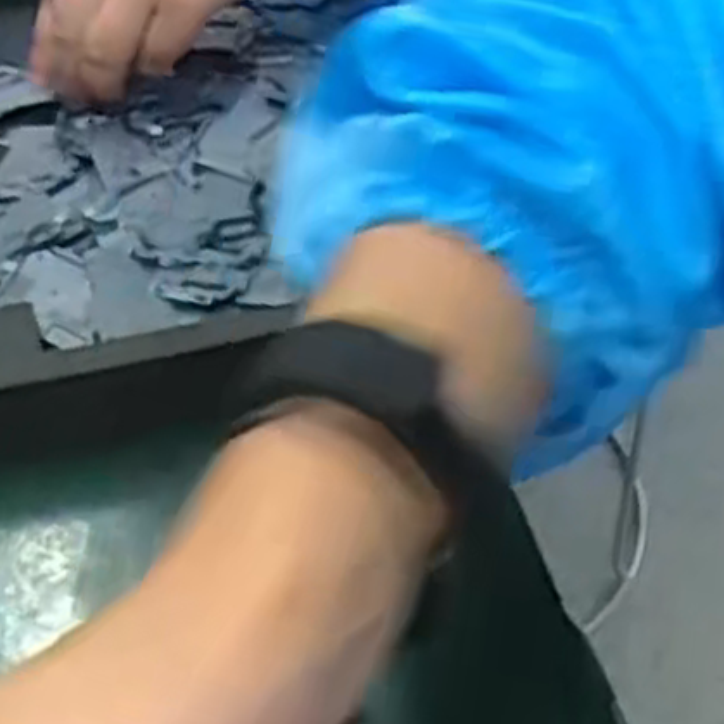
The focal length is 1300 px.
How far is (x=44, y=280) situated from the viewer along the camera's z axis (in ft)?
1.596

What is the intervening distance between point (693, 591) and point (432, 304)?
98.4 centimetres

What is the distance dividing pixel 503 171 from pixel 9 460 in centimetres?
25.1

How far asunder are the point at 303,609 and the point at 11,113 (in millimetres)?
406

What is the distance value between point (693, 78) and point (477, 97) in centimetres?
5.9

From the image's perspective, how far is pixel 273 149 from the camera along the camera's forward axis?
0.528m

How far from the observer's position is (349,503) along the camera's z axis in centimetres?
23.6

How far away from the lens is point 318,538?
0.230 m

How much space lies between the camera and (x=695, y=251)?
31.0cm

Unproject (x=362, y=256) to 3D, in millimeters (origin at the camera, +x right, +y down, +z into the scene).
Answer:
(0, -24, 298)

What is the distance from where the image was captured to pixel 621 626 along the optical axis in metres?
1.210

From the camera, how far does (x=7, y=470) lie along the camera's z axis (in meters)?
0.465

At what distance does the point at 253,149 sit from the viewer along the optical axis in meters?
0.531

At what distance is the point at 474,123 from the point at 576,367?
0.197 ft

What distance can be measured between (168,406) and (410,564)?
236 mm

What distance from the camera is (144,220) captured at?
50.6 centimetres

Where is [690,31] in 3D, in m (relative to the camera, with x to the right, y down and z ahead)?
(0.079, -0.080, 0.315)

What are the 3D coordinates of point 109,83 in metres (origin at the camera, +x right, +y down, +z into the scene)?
(-0.104, -0.115, 0.525)
